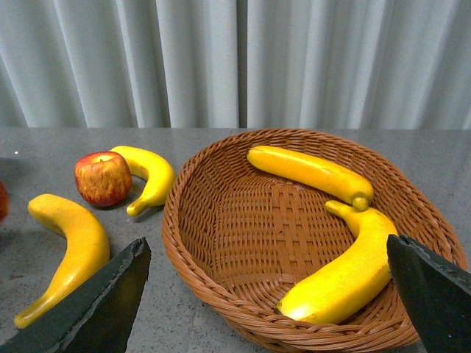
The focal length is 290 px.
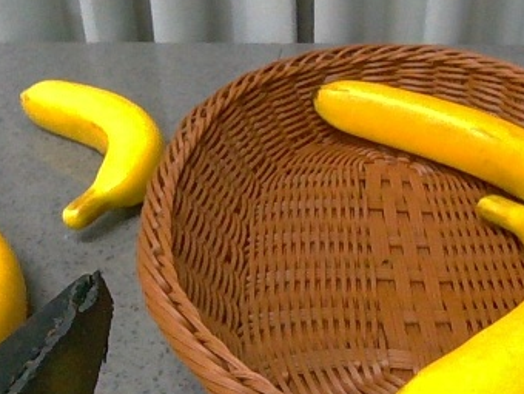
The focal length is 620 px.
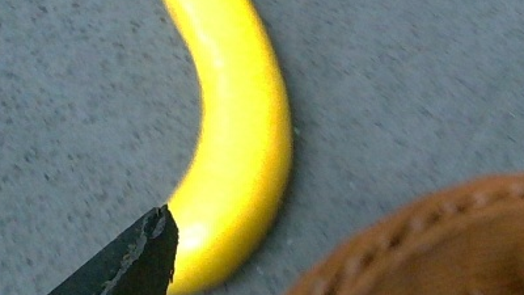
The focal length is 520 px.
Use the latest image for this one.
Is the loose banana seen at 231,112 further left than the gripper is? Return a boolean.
True
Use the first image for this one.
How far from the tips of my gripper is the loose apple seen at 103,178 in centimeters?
31.8 cm
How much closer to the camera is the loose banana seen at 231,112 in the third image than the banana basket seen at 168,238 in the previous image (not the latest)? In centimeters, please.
5.0 cm
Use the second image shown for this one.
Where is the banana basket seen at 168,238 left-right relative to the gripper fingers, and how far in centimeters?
Left 6.1 cm
